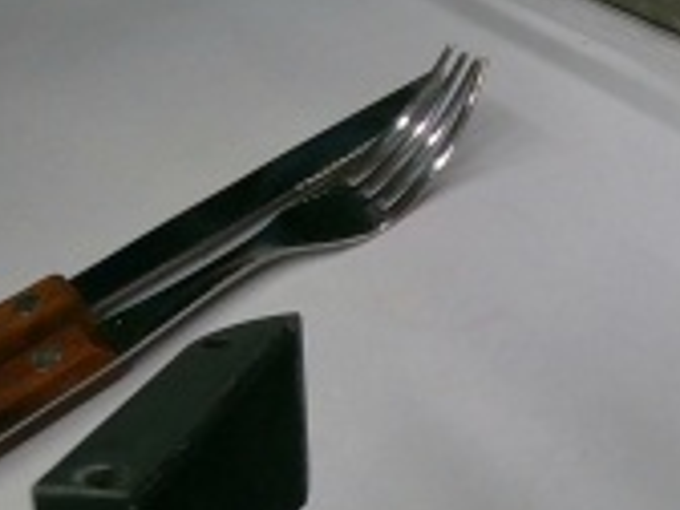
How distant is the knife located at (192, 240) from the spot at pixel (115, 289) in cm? around 1.9 cm
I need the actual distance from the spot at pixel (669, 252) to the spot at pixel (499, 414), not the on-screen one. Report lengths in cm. around 5.3 cm
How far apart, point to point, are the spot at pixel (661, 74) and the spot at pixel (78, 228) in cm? around 15.1 cm
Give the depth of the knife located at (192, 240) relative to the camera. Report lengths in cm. around 20.9 cm
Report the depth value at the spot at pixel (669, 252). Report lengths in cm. around 17.8 cm
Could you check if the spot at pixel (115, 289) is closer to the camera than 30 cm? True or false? true
